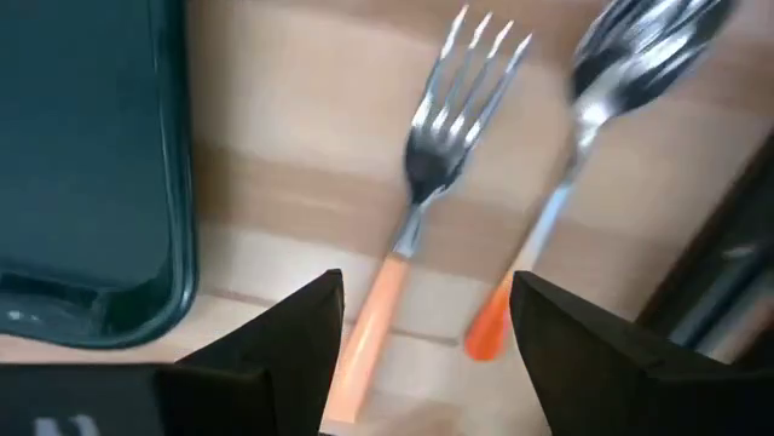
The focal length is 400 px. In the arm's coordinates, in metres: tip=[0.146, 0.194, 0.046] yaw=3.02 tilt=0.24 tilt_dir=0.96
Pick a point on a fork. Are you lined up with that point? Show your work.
Fork: at (417, 193)
Spot straight below the gripper: (434, 189)
Offset right in the picture ≈ -0.006 m
Offset up in the picture ≈ -0.002 m
Picture right, in the arm's axes = (cos(yaw), sin(yaw)) = (cos(3.02), sin(3.02)) = (-0.993, 0.121)
Picture up, in the arm's axes = (-sin(yaw), cos(yaw)) = (-0.121, -0.993)
Move = offset right × picture right + offset up × picture up = -0.006 × (-0.993, 0.121) + (-0.002) × (-0.121, -0.993) = (0.006, 0.001) m
Goal = tip + move = (0.146, 0.194) + (0.006, 0.001) = (0.152, 0.195) m
Length of the move = √(0.006² + 0.001²) = 0.006 m
Lined up (within 0.02 m)? 0.006 < 0.02, so yes
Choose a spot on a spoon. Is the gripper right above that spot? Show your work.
Spoon: at (581, 133)
Spot straight below the gripper: (434, 189)
Offset right in the picture ≈ 0.051 m
Offset up in the picture ≈ 0.025 m
Picture right, in the arm's axes = (cos(yaw), sin(yaw)) = (cos(3.02), sin(3.02)) = (-0.993, 0.121)
Picture up, in the arm's axes = (-sin(yaw), cos(yaw)) = (-0.121, -0.993)
Move = offset right × picture right + offset up × picture up = 0.051 × (-0.993, 0.121) + 0.025 × (-0.121, -0.993) = (-0.054, -0.019) m
Goal = tip + move = (0.146, 0.194) + (-0.054, -0.019) = (0.092, 0.175) m
Length of the move = √((-0.054)² + (-0.019)²) = 0.057 m
Lined up (within 0.02 m)? 0.057 ≥ 0.02, so no
